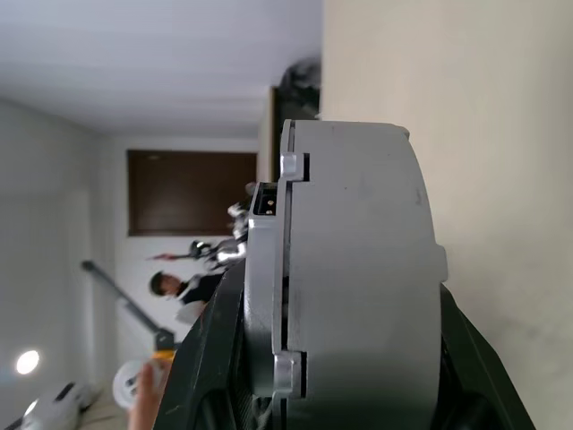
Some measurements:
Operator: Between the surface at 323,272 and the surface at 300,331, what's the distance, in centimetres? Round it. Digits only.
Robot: 1
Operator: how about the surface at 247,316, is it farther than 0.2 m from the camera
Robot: no
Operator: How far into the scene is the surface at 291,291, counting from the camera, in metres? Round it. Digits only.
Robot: 0.06
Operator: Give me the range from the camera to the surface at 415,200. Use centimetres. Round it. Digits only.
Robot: 7
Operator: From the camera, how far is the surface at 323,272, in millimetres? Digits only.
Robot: 63
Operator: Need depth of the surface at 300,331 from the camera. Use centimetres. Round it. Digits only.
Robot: 6
